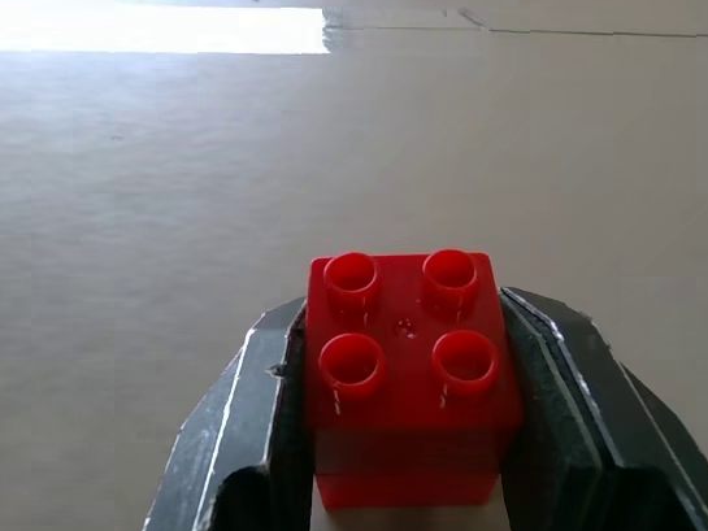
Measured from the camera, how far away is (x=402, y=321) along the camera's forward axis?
80 millimetres

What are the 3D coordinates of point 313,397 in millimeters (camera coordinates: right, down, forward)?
(-6, 19, 73)

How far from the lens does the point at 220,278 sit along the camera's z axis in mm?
127

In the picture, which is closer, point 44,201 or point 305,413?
point 305,413

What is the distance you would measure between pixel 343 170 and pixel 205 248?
4.7 cm

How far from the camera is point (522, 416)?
70mm

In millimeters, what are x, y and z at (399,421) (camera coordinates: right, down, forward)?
(6, 21, 70)

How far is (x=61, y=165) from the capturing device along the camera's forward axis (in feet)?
0.53

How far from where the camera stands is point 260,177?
0.15m

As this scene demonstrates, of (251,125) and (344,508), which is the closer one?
(344,508)

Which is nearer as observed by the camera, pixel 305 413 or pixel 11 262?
pixel 305 413

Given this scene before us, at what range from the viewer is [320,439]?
0.07 m

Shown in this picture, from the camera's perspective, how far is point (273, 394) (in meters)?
0.07

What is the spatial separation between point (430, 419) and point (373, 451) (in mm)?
11

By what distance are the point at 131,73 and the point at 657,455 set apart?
204mm

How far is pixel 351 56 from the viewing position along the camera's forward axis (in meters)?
0.20

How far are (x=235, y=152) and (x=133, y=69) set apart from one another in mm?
71

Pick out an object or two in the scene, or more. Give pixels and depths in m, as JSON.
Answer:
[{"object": "red cube", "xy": [405, 366], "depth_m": 0.075}]
